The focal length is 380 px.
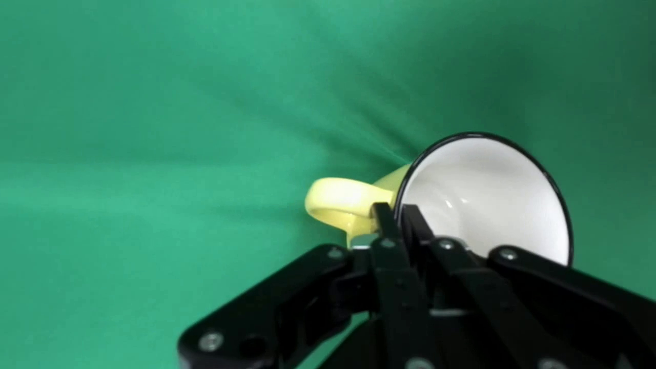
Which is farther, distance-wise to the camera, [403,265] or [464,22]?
[464,22]

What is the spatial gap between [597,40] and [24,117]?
14.85 inches

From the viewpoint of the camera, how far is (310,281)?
0.106 m

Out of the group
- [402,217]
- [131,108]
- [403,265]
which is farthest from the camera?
[131,108]

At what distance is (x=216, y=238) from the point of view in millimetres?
255

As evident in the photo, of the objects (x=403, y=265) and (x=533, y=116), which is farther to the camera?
(x=533, y=116)

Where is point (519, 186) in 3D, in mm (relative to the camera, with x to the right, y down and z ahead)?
(94, 0, 187)

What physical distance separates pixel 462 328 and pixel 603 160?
0.758ft

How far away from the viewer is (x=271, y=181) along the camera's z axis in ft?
0.830

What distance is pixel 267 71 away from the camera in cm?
24.4

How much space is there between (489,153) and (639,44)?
0.164 metres

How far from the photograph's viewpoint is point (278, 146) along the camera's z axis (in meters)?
0.250

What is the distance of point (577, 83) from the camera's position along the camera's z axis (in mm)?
250

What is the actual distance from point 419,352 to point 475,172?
14.4cm

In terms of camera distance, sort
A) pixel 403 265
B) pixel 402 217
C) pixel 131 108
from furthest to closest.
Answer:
pixel 131 108 → pixel 402 217 → pixel 403 265

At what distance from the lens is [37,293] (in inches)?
10.00

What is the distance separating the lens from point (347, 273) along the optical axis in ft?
0.386

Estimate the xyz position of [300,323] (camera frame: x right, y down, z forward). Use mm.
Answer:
(-8, 38, 104)

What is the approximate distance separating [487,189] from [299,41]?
0.483 ft

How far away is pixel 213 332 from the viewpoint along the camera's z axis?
8.7 centimetres

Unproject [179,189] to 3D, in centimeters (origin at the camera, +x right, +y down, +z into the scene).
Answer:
(-10.1, 0.2, 25.2)

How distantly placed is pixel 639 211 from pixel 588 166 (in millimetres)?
50
